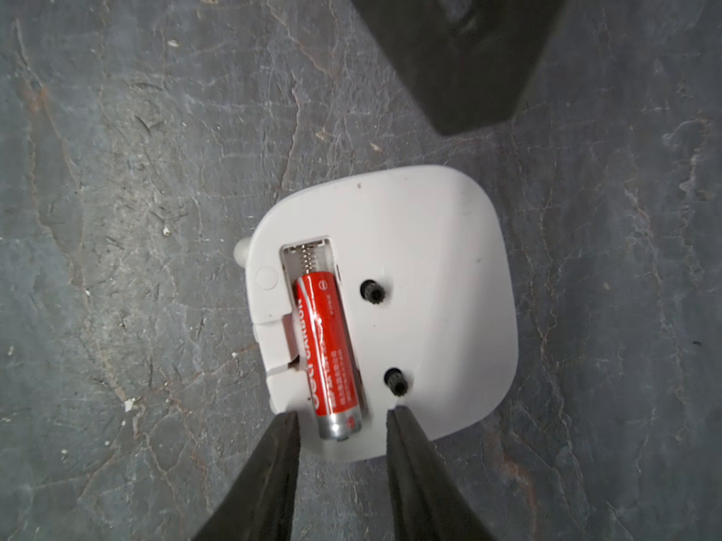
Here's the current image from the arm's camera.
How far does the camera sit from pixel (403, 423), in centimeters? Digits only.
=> 9
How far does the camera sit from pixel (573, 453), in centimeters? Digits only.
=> 17
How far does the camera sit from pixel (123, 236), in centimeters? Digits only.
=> 12
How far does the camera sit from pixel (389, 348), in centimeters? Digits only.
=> 11
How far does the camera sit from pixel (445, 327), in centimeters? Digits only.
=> 11
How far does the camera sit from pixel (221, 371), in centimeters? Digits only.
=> 13
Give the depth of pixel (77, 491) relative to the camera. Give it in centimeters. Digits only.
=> 12
